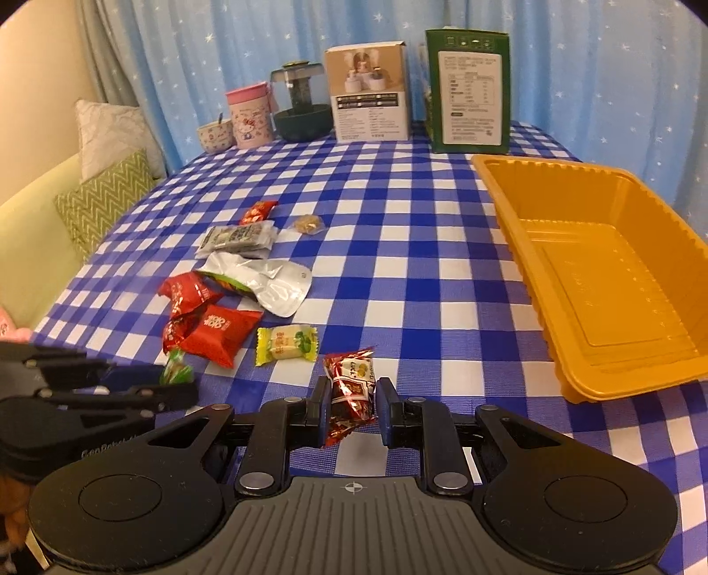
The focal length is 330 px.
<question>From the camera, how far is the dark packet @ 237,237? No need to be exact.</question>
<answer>roughly 32 cm</answer>
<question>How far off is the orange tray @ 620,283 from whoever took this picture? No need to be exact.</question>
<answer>roughly 23 cm</answer>
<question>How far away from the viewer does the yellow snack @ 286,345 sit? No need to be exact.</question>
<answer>roughly 22 cm</answer>
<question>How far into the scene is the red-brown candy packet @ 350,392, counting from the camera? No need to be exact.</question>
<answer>roughly 14 cm</answer>
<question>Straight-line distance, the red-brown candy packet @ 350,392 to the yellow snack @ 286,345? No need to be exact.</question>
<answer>roughly 10 cm</answer>
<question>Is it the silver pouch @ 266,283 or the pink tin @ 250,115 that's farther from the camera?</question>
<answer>the pink tin</answer>
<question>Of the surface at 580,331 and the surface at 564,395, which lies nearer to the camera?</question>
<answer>the surface at 564,395</answer>
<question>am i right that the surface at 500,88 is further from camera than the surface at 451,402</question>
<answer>yes</answer>
